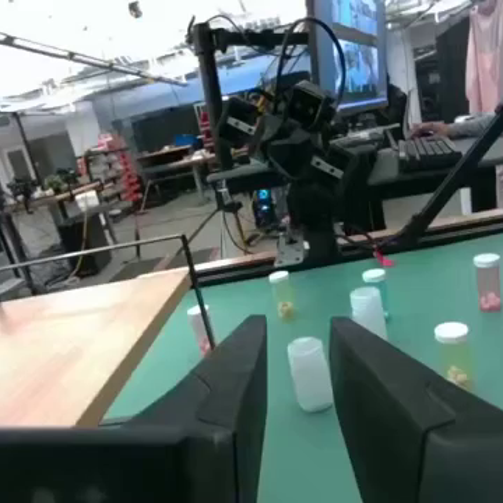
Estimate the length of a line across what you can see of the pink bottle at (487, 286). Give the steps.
Physical size ≈ 6.3 cm
Edges: (486, 254), (489, 310)
Size in the image = √((489 − 486)² + (310 − 254)²) = 56 px
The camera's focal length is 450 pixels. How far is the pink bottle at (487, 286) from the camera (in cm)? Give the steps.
Distance = focal length × physical size ÷ size in the image = 450 × 6.3 ÷ 56 = 50.6 cm
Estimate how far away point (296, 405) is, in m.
0.39
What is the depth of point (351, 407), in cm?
8.5
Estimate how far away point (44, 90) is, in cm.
451.0
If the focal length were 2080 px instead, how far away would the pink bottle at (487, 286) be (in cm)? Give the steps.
Distance = focal length × physical size ÷ size in the image = 2080 × 6.3 ÷ 56 = 234.0 cm
